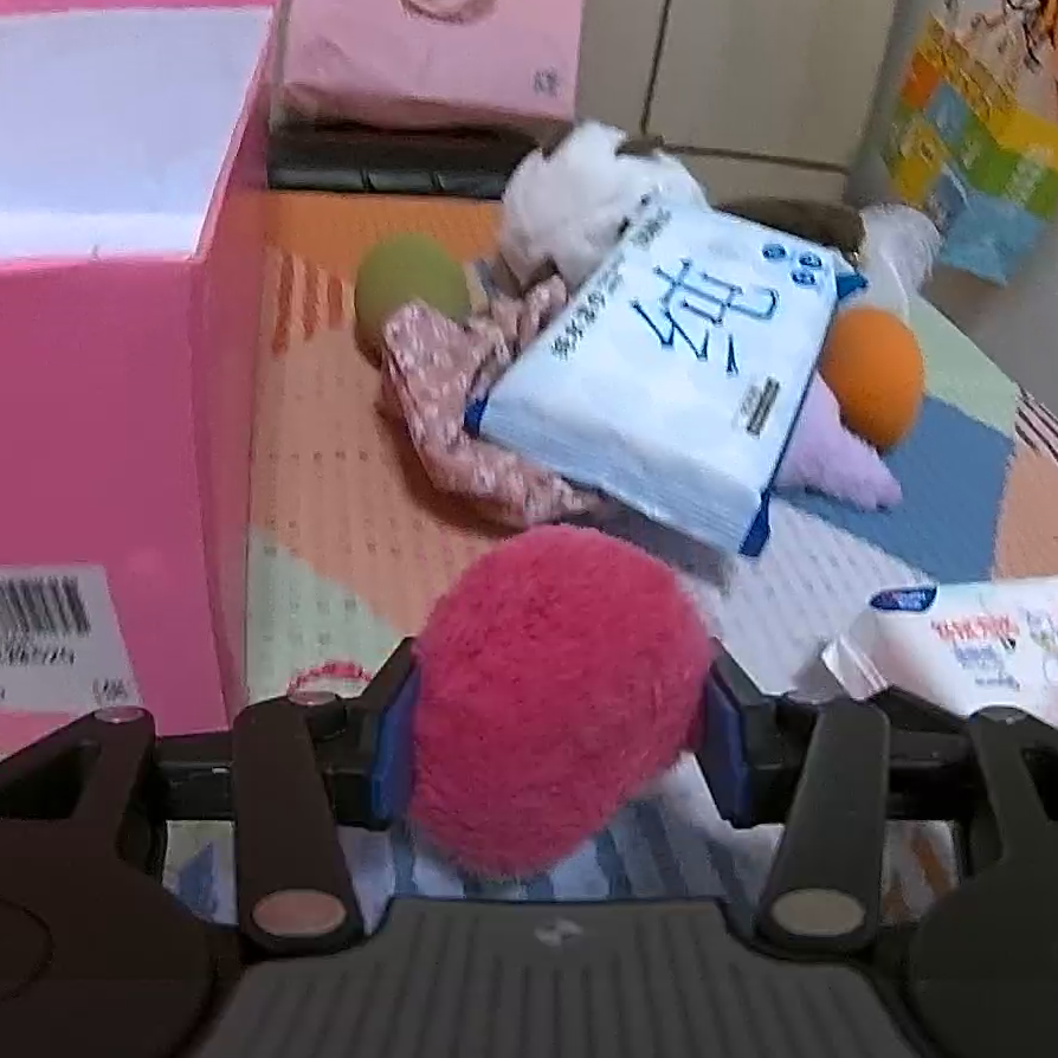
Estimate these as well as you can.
Question: Relative to the camera, what is the 3D location of the fluffy red pompom? Give three values in inches along the axes x right, y down, z forward.
Answer: 0.0, 1.4, 5.0

Question: Please provide the camera-relative position of the white plush as an (x, y, z) triple in inches, using the convention x right, y down, z forward.
Answer: 0.5, -3.8, 12.4

